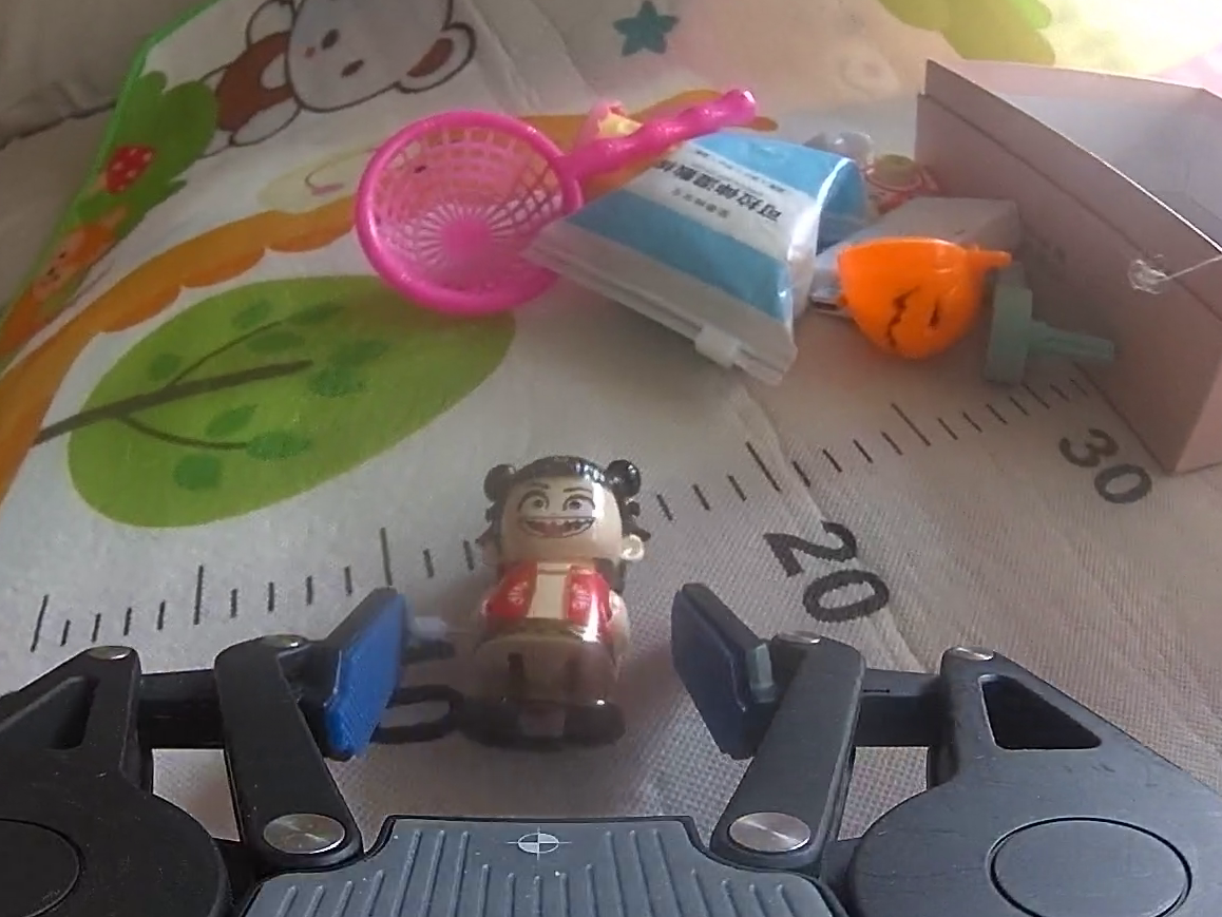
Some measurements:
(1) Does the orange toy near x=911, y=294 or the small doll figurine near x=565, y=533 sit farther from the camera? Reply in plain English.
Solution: That's the orange toy.
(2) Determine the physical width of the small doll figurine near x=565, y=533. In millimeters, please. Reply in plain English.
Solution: About 25 mm.
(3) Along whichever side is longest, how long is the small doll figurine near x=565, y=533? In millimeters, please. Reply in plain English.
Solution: Looks like 58 mm.
